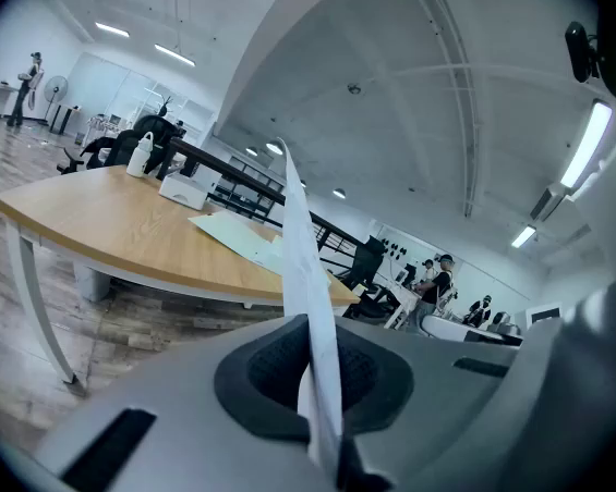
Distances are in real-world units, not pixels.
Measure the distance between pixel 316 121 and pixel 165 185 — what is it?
14.447 ft

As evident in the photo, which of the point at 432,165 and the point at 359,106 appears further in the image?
the point at 432,165

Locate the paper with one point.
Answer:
[299, 245]

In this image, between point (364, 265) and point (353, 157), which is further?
point (353, 157)

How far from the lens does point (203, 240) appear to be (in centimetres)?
46.1

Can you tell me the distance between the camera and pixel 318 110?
125.48 inches

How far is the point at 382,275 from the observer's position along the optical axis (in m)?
2.114

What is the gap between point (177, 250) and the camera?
33.5 centimetres

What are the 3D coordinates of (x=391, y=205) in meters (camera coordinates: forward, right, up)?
(5.485, 3.039, 1.451)

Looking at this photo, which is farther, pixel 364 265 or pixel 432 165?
pixel 432 165

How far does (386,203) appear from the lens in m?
5.618

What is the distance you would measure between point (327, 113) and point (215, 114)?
3.193 m

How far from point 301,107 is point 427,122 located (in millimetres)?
2842

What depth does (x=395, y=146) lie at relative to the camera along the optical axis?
333.5cm

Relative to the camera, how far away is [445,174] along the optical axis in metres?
3.202

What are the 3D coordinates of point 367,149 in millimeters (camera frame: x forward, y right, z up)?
(3954, 1662, 2626)

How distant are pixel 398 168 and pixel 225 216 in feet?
16.175

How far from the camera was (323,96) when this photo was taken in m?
2.692
